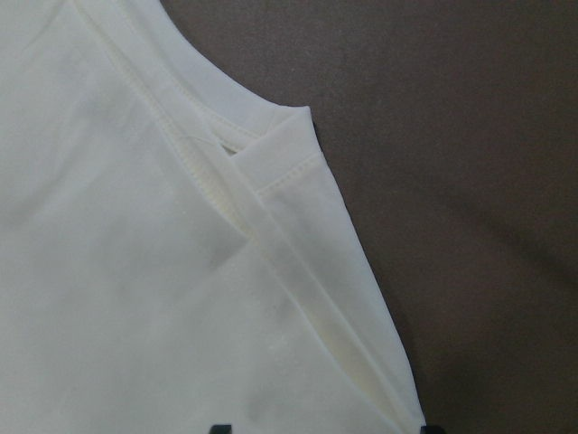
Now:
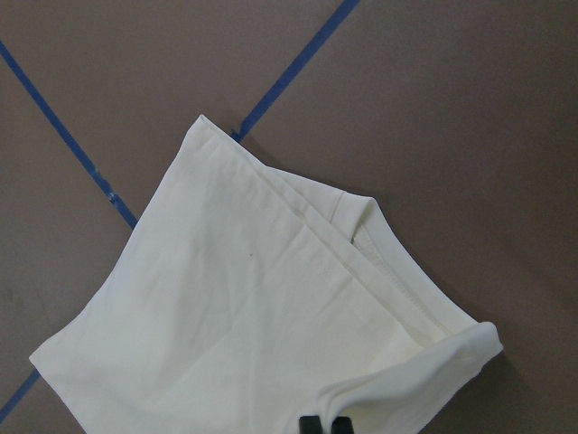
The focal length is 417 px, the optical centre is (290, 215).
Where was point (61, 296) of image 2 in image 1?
out of view
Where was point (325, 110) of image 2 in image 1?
out of view
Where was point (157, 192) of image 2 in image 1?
out of view
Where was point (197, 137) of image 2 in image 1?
out of view
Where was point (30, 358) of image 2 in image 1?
out of view
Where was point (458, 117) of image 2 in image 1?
out of view
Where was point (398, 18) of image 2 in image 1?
out of view
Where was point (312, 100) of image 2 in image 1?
out of view
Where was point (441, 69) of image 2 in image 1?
out of view
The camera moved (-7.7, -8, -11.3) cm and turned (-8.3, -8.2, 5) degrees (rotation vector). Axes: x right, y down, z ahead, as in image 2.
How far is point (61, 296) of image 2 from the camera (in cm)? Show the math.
Match in image 1: out of view, so can't triangulate
Depth ≈ 41.8 cm
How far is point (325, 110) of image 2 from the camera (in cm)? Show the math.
Match in image 1: out of view, so can't triangulate
Depth ≈ 31.8 cm
